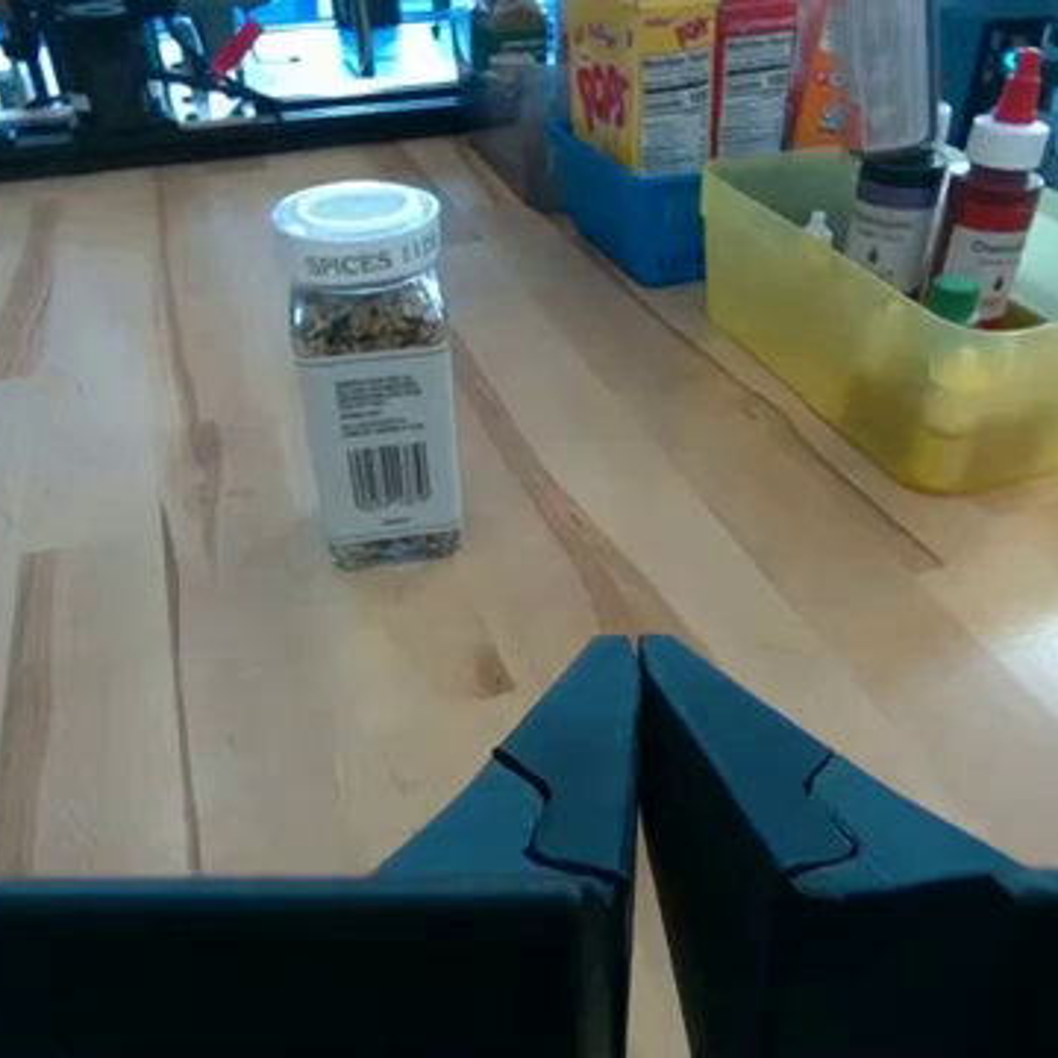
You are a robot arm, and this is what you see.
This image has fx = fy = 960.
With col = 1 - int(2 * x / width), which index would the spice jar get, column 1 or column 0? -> column 1
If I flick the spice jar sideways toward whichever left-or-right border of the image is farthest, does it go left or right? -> right
